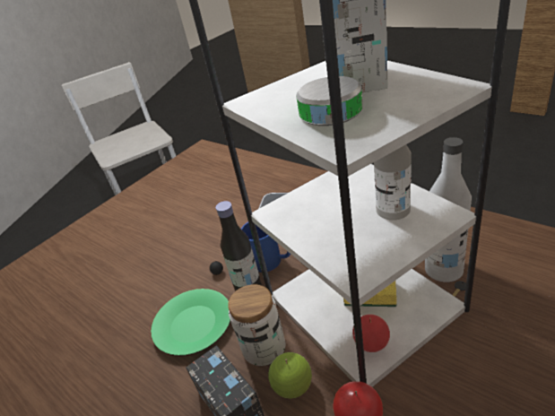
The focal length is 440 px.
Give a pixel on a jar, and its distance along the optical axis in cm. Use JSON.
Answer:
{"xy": [256, 325], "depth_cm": 73.3}

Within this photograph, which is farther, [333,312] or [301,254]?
[333,312]

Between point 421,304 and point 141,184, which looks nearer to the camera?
point 421,304

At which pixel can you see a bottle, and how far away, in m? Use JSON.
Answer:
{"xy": [237, 249], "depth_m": 0.859}

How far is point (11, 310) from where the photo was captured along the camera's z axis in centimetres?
104.2

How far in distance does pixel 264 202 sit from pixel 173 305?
0.384m

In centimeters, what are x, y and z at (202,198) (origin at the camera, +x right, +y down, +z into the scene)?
(-22.3, -2.8, 129.4)

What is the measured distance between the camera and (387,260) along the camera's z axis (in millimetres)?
646

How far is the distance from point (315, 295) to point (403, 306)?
174 mm

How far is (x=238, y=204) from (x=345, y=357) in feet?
1.923

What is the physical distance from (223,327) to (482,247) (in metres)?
0.576

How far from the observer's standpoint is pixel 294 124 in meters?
0.576

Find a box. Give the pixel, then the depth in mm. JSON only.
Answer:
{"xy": [225, 389], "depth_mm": 690}

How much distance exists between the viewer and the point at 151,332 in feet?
2.998

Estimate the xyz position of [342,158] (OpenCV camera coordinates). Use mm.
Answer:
(67, -52, 456)

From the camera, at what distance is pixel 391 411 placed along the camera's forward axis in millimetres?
697

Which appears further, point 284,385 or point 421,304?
point 421,304

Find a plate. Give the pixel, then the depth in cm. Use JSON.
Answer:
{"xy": [190, 322], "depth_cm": 91.2}

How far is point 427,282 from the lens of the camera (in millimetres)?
875

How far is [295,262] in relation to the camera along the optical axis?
1.009 meters

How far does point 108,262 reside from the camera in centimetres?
112.8
